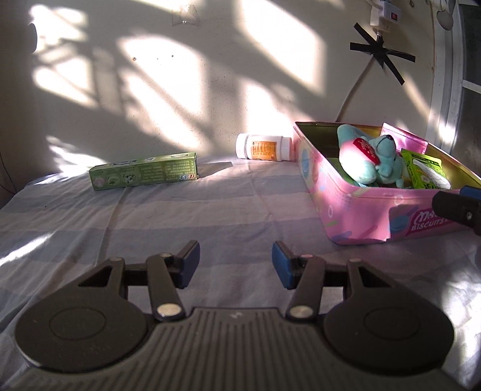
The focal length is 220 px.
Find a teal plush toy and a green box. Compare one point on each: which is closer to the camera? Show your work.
Teal plush toy: at (376, 162), depth ≈ 24.5 cm
Green box: at (144, 174), depth ≈ 35.6 cm
Comparison: 24.5 < 35.6
Closer: teal plush toy
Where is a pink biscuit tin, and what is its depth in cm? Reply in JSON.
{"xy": [355, 210], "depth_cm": 19.6}
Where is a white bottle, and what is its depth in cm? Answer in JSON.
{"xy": [263, 147], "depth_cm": 41.2}
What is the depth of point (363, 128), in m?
0.431
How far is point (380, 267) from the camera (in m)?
0.186
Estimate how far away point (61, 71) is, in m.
0.322
